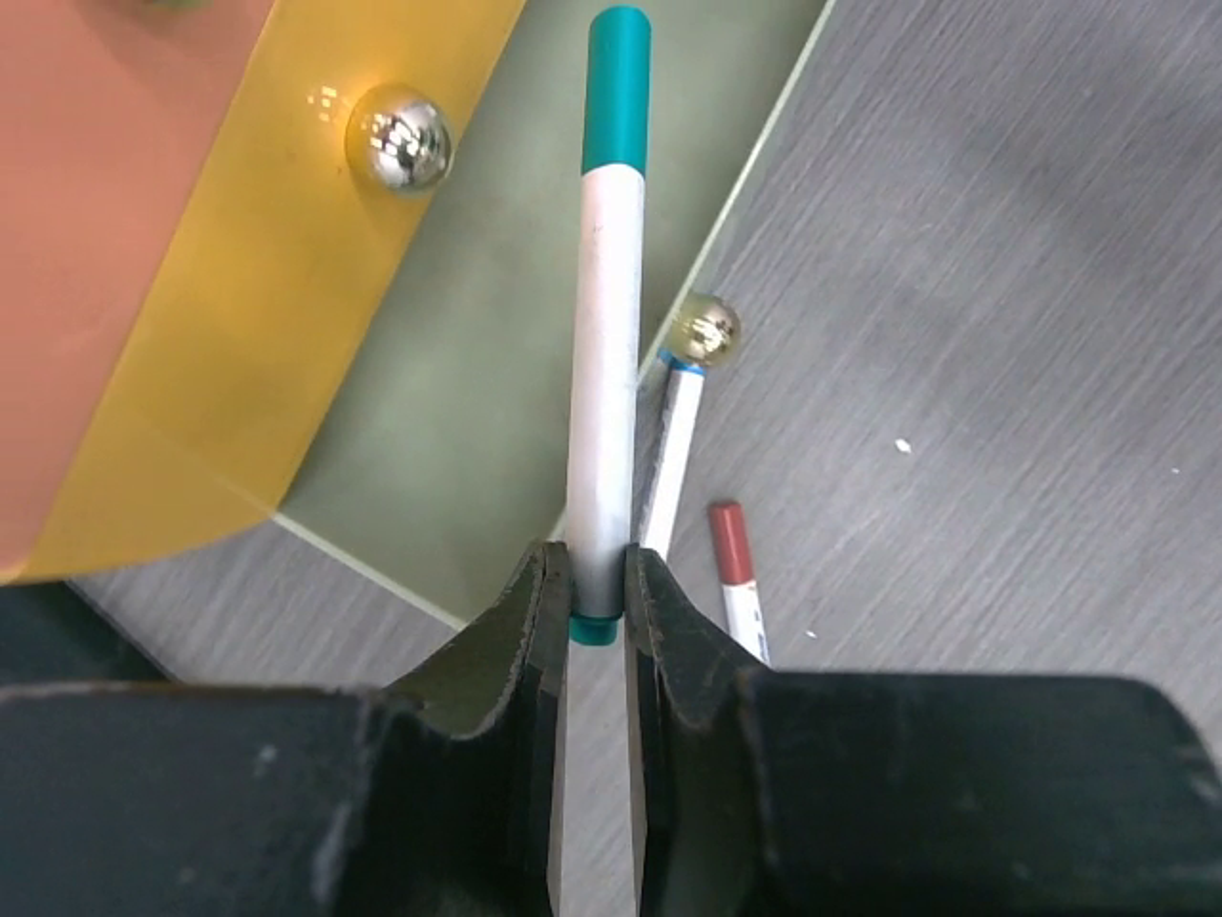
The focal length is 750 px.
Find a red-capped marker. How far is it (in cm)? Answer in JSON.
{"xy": [728, 520], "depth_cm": 28.4}
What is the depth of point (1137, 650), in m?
0.28
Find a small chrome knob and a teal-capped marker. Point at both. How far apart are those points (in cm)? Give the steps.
Small chrome knob: at (396, 138), depth ≈ 15.4 cm
Teal-capped marker: at (600, 419), depth ≈ 14.4 cm
Difference in the image plane ≈ 7.2 cm
Depth difference = 15.4 − 14.4 = 1.0 cm
Straight-line distance = √(difference in the image plane² + depth difference²) = √(7.2² + 1.0²) = 7.3 cm
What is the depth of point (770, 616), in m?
0.29
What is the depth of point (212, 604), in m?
0.32
